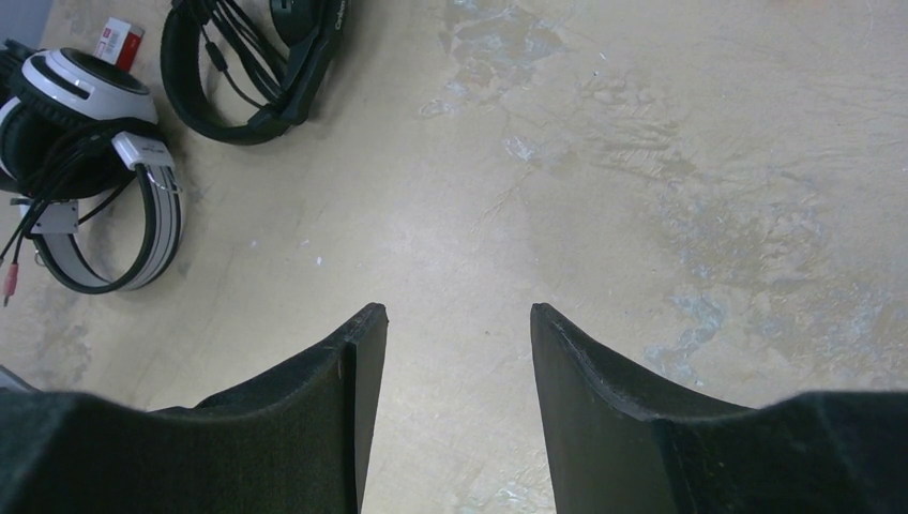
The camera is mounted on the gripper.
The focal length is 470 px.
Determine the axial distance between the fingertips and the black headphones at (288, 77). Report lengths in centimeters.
25.5

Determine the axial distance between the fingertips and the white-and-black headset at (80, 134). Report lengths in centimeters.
24.1

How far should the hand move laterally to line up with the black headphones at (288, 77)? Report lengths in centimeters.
left 13.3

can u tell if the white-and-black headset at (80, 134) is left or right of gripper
left

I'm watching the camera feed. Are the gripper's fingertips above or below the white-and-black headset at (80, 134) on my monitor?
below

